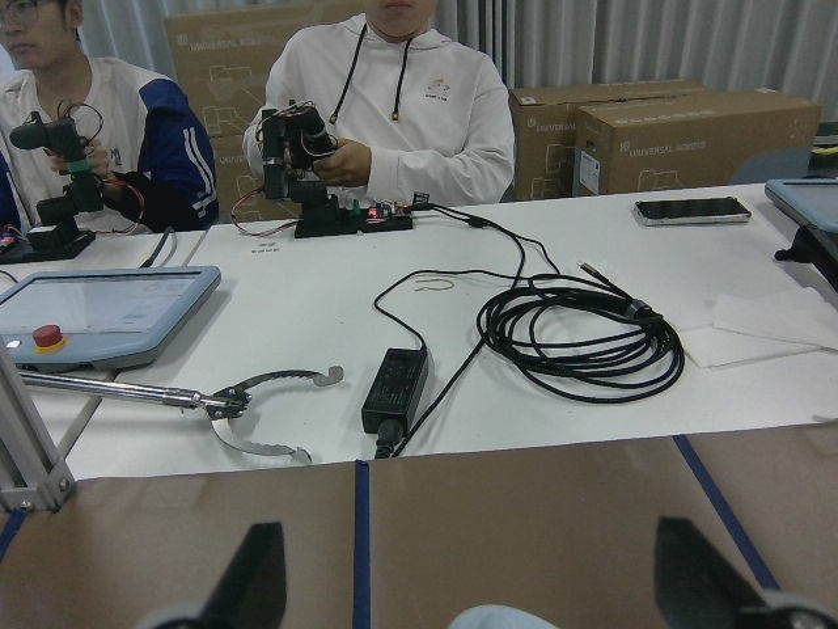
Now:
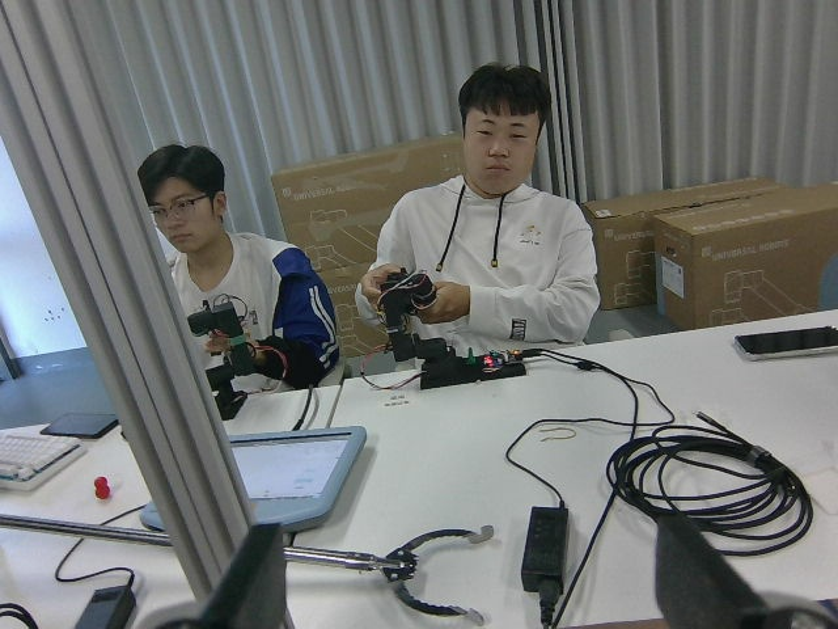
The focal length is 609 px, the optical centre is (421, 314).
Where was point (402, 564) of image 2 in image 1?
[231, 402]
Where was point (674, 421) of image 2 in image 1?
[558, 274]
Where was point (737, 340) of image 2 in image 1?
[637, 205]
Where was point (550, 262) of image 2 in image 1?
[460, 124]
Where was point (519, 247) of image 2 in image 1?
[424, 101]
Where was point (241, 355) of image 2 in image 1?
[82, 185]
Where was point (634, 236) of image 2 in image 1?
[556, 128]
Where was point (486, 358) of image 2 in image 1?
[371, 209]
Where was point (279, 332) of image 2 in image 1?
[147, 175]
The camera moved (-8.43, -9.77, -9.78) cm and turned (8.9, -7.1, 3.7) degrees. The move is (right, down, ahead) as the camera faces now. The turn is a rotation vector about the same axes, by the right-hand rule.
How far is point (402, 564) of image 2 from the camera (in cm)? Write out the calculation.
Same point in image 1: (231, 402)
Lens distortion: small
Corrected for the turn = (231, 402) rotated by (-8.9, 7.1, -3.7) degrees = (315, 507)
Shift in x = 315 - 402 = -87 px
Pixels from centre = 315 - 421 = -106 px
Depth = (focal length * move right - pixels from centre * move ahead) / shift = (609 * (-8.43) - (-106) * (-9.78)) / (-87) = (-5133.87 - 1036.68) / (-87) = -6170.55 / (-87) = 70.9 cm
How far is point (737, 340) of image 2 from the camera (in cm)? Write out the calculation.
Same point in image 1: (637, 205)
Lens distortion: small
Corrected for the turn = (637, 205) rotated by (-8.9, 7.1, -3.7) degrees = (717, 281)
Shift in y = 281 - 340 = -59 px
Pixels from centre = 281 - 314 = -33 px
Depth = (focal length * move down - pixels from centre * move ahead) / shift = (609 * (-9.77) - (-33) * (-9.78)) / (-59) = (-5949.93 - 322.74) / (-59) = -6272.67 / (-59) = 106.3 cm
